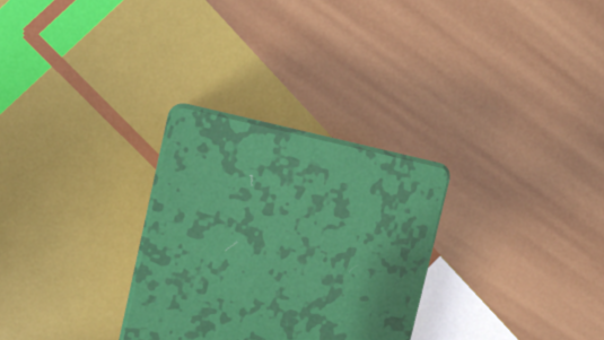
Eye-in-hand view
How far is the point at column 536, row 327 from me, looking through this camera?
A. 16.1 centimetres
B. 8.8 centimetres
A. 16.1 centimetres
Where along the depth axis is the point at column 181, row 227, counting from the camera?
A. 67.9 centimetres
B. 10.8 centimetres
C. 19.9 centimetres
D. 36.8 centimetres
B. 10.8 centimetres
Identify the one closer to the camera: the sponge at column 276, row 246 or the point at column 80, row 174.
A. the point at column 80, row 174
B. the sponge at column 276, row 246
B. the sponge at column 276, row 246
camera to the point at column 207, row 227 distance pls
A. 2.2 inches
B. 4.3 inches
B. 4.3 inches
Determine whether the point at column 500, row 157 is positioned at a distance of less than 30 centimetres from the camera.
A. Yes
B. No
A. Yes
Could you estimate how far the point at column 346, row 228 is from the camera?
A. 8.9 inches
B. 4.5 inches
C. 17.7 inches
B. 4.5 inches
